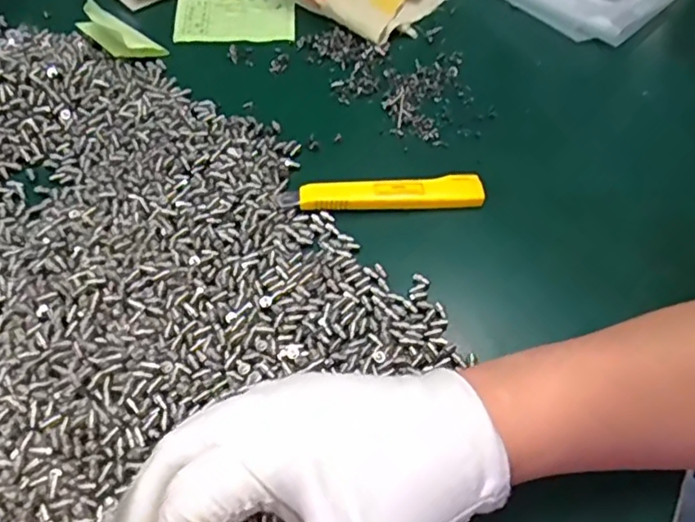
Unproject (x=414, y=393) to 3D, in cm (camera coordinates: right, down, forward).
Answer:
(2.4, 4.8, 22.1)

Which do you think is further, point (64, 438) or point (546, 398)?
point (64, 438)

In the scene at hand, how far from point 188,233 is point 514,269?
0.204m

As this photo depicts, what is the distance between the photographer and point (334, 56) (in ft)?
1.559

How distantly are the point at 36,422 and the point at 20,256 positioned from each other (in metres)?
0.103

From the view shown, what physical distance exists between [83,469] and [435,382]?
0.171 meters

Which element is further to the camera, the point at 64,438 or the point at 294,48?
the point at 294,48

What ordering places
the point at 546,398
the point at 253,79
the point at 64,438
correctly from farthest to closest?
the point at 253,79, the point at 64,438, the point at 546,398

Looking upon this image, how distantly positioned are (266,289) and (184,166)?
110 millimetres

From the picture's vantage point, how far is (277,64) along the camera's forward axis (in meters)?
0.469

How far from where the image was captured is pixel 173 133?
407 mm

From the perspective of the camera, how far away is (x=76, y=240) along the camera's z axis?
14.03 inches

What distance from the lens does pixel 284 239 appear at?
0.366m

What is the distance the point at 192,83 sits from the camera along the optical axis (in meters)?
0.451

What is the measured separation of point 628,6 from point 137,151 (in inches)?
16.46

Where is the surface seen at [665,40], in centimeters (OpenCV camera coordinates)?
(29.3, -20.3, 56.1)

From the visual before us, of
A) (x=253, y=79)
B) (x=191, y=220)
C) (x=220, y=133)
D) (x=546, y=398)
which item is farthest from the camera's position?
(x=253, y=79)

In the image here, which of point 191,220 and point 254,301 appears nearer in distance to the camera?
point 254,301

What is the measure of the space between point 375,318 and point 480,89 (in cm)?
21.4

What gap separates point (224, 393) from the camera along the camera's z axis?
1.010ft

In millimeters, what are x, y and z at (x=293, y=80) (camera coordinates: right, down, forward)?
(-40, -134, 459)

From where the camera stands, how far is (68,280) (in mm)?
339

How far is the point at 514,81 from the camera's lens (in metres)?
0.462
